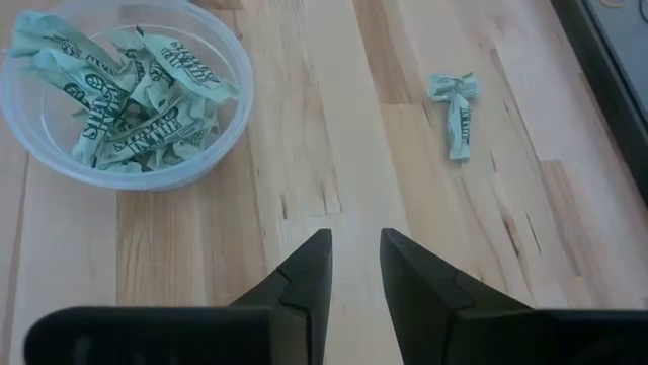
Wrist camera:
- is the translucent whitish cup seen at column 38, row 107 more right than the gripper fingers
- No
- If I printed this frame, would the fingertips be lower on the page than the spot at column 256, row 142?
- Yes
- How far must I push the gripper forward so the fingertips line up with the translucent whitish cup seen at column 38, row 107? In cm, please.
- 5 cm
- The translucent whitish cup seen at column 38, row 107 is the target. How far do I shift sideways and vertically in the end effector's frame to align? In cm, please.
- 14 cm left and 4 cm up
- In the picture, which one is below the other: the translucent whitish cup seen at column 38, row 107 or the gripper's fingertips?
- The gripper's fingertips
